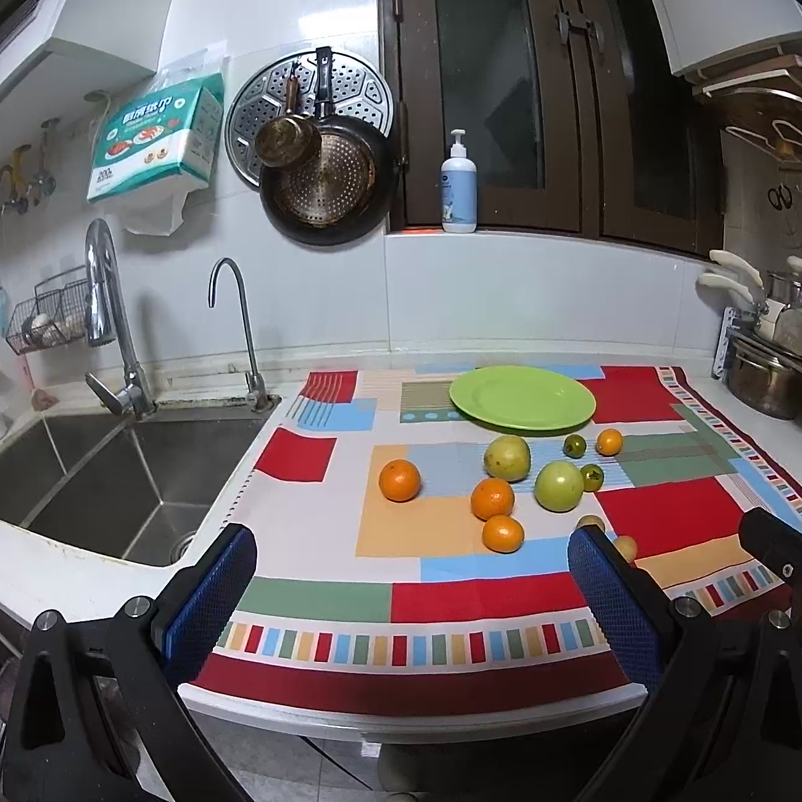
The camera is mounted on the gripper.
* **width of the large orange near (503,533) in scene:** 3.5 cm
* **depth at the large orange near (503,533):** 29.5 cm
